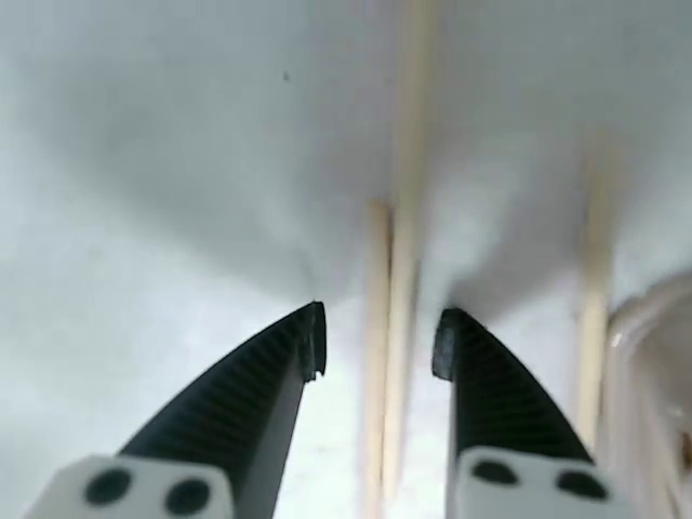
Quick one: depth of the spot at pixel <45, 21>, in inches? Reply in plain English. The spot at pixel <45, 21> lies at roughly 4.4 inches from the camera.
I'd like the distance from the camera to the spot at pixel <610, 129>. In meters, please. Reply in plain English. Measured from the camera, the spot at pixel <610, 129> is 0.110 meters away.
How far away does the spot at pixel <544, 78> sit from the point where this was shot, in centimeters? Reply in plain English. The estimated depth of the spot at pixel <544, 78> from the camera is 10.5 centimeters.
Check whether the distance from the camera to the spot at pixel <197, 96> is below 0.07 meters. No.
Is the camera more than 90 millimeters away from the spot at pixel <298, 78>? Yes.
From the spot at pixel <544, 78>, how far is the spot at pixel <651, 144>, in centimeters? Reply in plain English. The spot at pixel <544, 78> and the spot at pixel <651, 144> are 3.0 centimeters apart.
